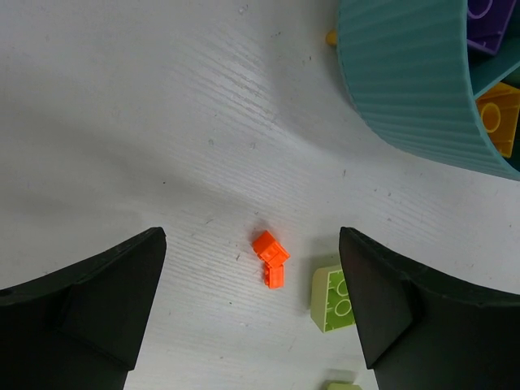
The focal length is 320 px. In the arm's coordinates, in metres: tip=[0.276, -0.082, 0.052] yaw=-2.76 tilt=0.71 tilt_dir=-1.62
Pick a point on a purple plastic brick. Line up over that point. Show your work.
Purple plastic brick: pixel (488, 15)
Spot straight below the gripper: (227, 209)
Gap right in the picture ≈ 0.083 m
Gap up in the picture ≈ 0.089 m
Picture right, in the arm's axes = (cos(yaw), sin(yaw)) = (cos(-2.76), sin(-2.76)) = (-0.928, -0.372)
Picture up, in the arm's axes = (-sin(yaw), cos(yaw)) = (0.372, -0.928)
Move = gap right * picture right + gap up * picture up = 0.083 * (-0.928, -0.372) + 0.089 * (0.372, -0.928) = (-0.044, -0.113) m
Target = tip + move = (0.276, -0.082) + (-0.044, -0.113) = (0.232, -0.195) m
Length of the move = sqrt((-0.044)^2 + (-0.113)^2) = 0.121 m
Lined up already (within 0.02 m)? 0.121 >= 0.02, so no
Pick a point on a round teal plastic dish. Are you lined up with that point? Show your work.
Round teal plastic dish: pixel (414, 87)
Spot straight below the gripper: (227, 209)
Gap right in the picture ≈ 0.062 m
Gap up in the picture ≈ 0.065 m
Picture right, in the arm's axes = (cos(yaw), sin(yaw)) = (cos(-2.76), sin(-2.76)) = (-0.928, -0.372)
Picture up, in the arm's axes = (-sin(yaw), cos(yaw)) = (0.372, -0.928)
Move = gap right * picture right + gap up * picture up = 0.062 * (-0.928, -0.372) + 0.065 * (0.372, -0.928) = (-0.033, -0.083) m
Target = tip + move = (0.276, -0.082) + (-0.033, -0.083) = (0.243, -0.165) m
Length of the move = sqrt((-0.033)^2 + (-0.083)^2) = 0.089 m
Lined up (within 0.02 m)? 0.089 >= 0.02, so no
